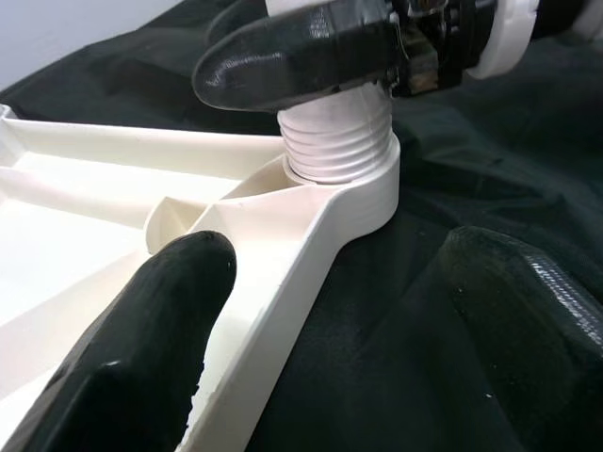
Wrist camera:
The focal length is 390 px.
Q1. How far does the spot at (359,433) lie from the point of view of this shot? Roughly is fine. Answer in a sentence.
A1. Its depth is about 12 centimeters.

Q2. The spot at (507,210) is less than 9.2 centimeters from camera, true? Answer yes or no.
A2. no

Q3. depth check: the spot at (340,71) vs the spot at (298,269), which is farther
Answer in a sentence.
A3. I'd go with the spot at (298,269).

